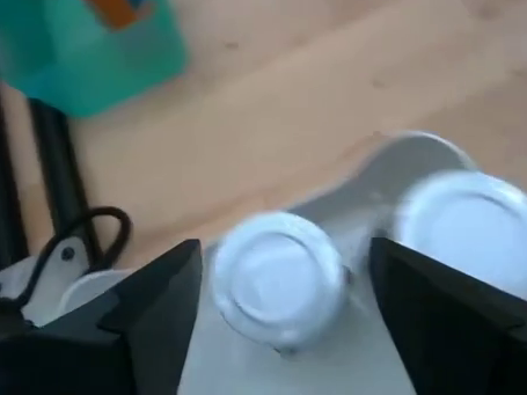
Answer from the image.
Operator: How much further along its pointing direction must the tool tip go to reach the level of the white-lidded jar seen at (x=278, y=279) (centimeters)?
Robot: 1.3 centimetres.
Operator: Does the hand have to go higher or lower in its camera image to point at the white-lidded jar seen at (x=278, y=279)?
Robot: Down.
